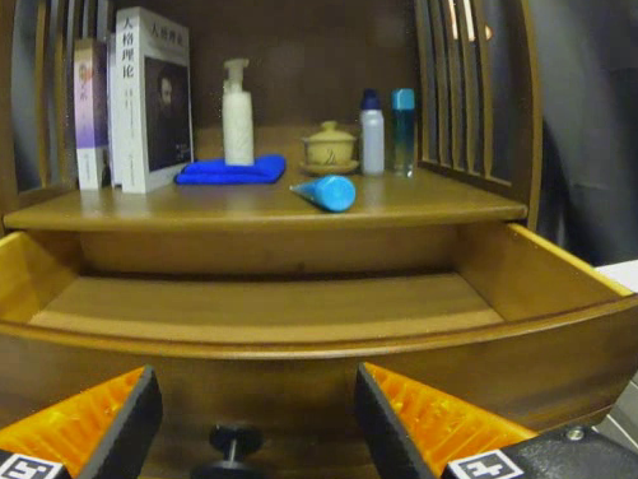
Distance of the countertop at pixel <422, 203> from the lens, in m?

0.406

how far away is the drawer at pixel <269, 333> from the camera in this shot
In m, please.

0.379

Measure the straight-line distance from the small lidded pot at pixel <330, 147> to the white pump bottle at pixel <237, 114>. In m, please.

0.143

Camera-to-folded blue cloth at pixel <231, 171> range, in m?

0.535

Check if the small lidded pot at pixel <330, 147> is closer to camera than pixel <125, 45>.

No

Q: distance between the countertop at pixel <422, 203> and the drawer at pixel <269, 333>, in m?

0.205

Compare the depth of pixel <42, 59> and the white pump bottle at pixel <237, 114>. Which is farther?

white pump bottle at pixel <237, 114>

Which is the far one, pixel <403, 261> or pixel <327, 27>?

pixel <327, 27>

